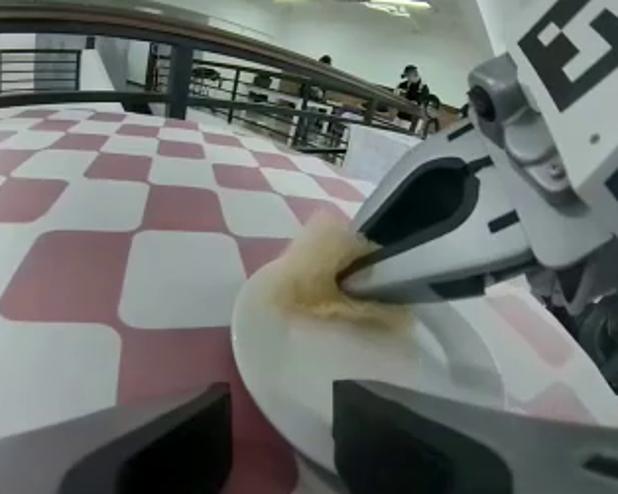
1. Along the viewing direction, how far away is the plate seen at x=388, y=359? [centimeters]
14.0cm
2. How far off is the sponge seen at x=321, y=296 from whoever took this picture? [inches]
6.6in
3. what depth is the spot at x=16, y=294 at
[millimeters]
109mm
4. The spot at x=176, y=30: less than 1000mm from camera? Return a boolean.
true
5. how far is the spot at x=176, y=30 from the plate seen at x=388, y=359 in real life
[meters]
0.937m
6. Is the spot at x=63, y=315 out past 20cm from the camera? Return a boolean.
false
